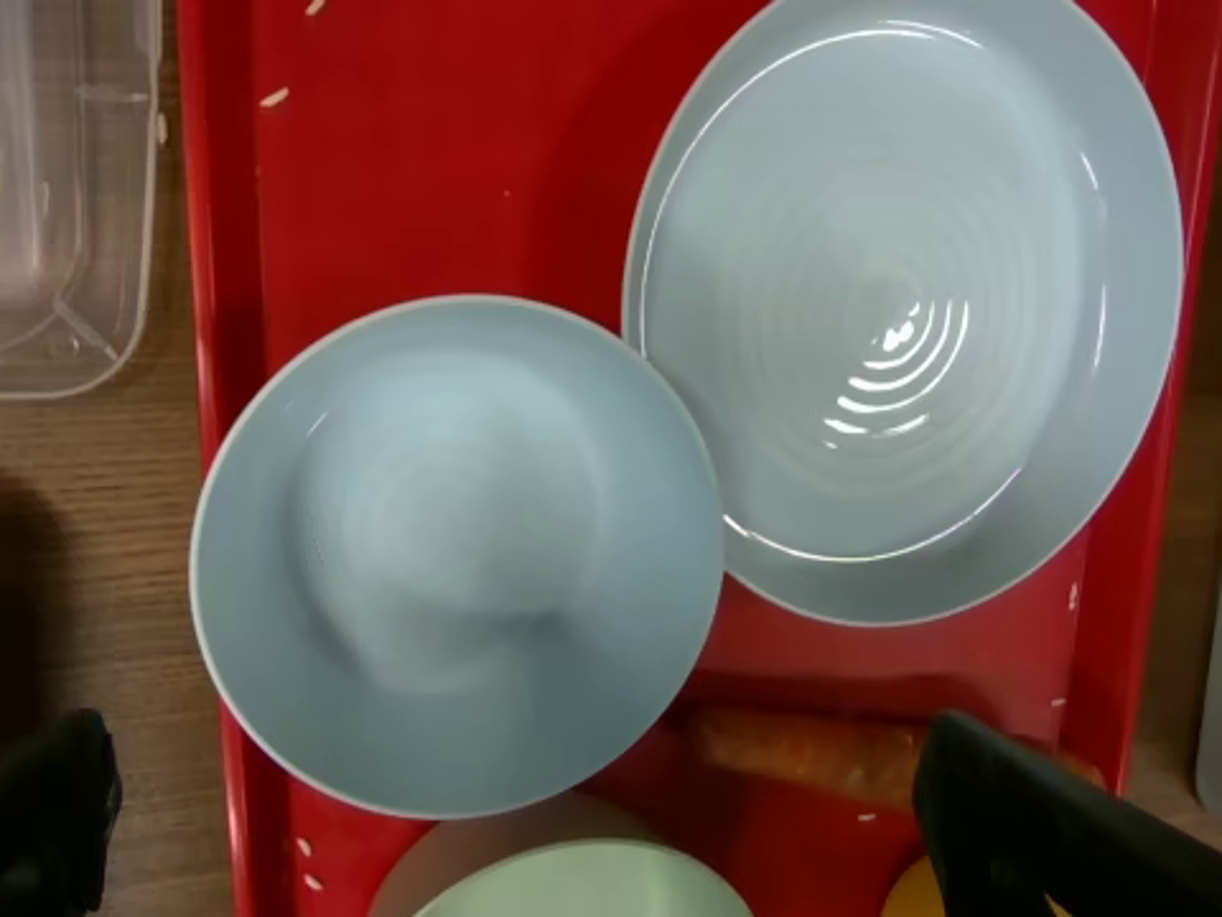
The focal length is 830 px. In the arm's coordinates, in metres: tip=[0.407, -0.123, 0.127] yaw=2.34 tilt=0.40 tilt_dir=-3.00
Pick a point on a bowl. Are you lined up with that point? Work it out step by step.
Bowl: pixel (456, 561)
Where the gripper would land: (401, 520)
Gap right in the picture ≈ 0.016 m
Gap up in the picture ≈ -0.012 m
Picture right, in the arm's axes = (cos(yaw), sin(yaw)) = (cos(2.34), sin(2.34)) = (-0.696, 0.718)
Picture up, in the arm's axes = (-sin(yaw), cos(yaw)) = (-0.718, -0.696)
Move = gap right * picture right + gap up * picture up = 0.016 * (-0.696, 0.718) + (-0.012) * (-0.718, -0.696) = (-0.003, 0.020) m
Goal = tip + move = (0.407, -0.123) + (-0.003, 0.020) = (0.404, -0.103) m
Length of the move = sqrt((-0.003)^2 + 0.020^2) = 0.02022 m
Lined up (within 0.02 m)? 0.02022 >= 0.02, so no
